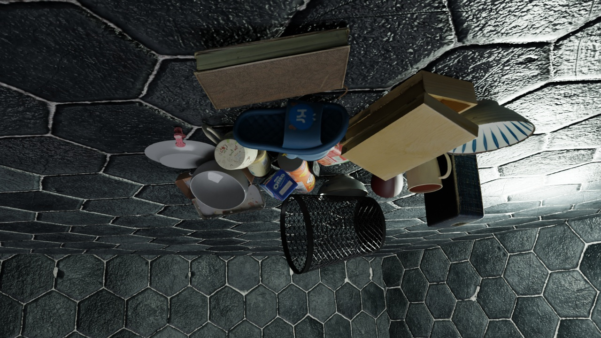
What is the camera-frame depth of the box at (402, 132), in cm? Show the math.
Edges: (342, 155), (474, 89)
Real size across the line of sight ~ 27.7 cm
Size in pixels = sqrt((474 - 342)**2 + (155 - 89)**2) = 148 px
Focal length ~ 430 px
Distance = focal length * real size / size in pixels = 430 * 27.7 / 148 = 80.5 cm
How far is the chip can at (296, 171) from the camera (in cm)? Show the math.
Edges: (280, 153), (309, 192)
Real size across the line of sight ~ 12.3 cm
Size in pixels = sqrt((309 - 280)**2 + (192 - 153)**2) = 49 px
Distance = focal length * real size / size in pixels = 430 * 12.3 / 49 = 107.9 cm
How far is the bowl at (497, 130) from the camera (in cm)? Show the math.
Edges: (449, 151), (527, 138)
Real size across the line of sight ~ 15.5 cm
Size in pixels = sqrt((527 - 449)**2 + (151 - 138)**2) = 79 px
Distance = focal length * real size / size in pixels = 430 * 15.5 / 79 = 84.4 cm
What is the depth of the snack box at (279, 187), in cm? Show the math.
Edges: (269, 195), (289, 175)
Real size across the line of sight ~ 7.0 cm
Size in pixels = sqrt((289 - 269)**2 + (195 - 175)**2) = 28 px
Distance = focal length * real size / size in pixels = 430 * 7.0 / 28 = 107.5 cm
